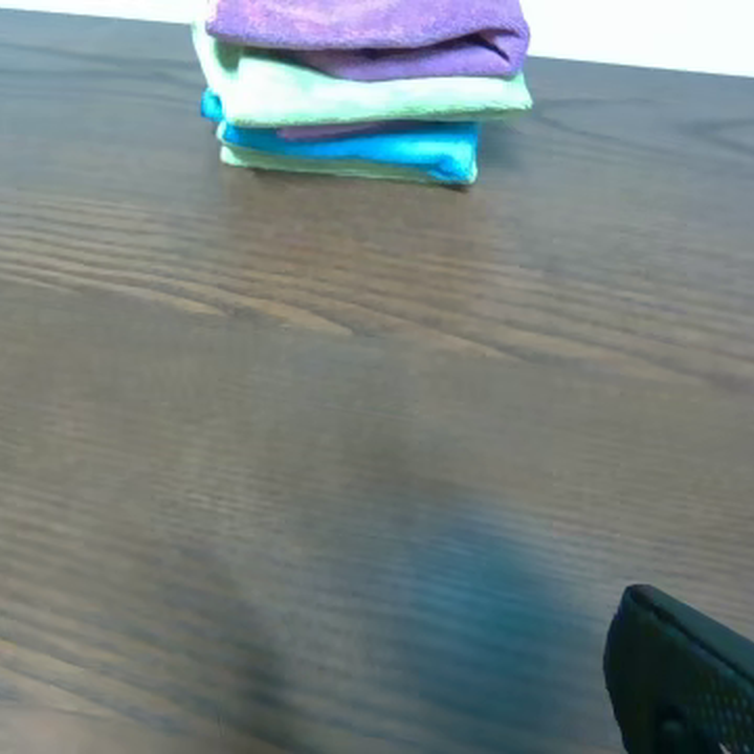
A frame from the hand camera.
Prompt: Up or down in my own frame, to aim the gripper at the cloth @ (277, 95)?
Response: up

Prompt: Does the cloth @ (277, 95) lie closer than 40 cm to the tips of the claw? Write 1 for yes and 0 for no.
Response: 1

